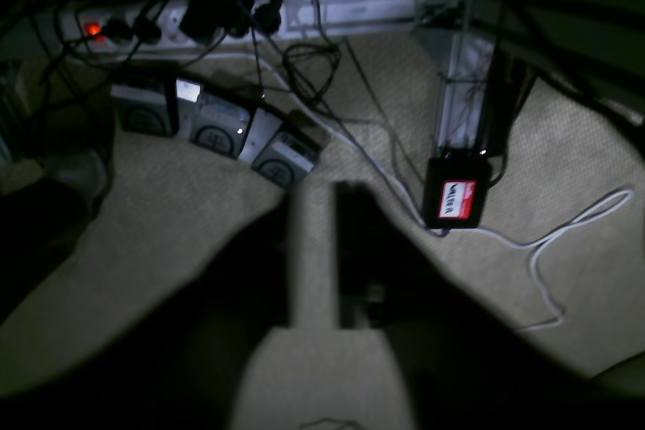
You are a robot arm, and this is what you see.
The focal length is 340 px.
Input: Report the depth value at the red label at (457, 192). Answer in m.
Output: 0.585 metres
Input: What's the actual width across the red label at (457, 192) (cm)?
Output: 5.7 centimetres
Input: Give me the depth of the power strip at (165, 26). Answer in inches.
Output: 17.8 inches
